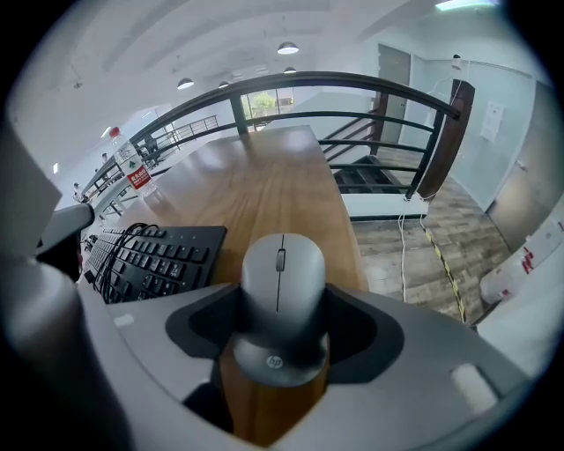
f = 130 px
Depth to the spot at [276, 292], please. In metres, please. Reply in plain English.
The camera sees the spot at [276, 292] at a depth of 0.075 m.
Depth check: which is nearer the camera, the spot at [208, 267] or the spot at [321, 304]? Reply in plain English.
The nearer to the camera, of the spot at [208, 267] and the spot at [321, 304], is the spot at [321, 304].
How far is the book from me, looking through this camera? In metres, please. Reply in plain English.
I don't see a book.
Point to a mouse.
[280, 299]
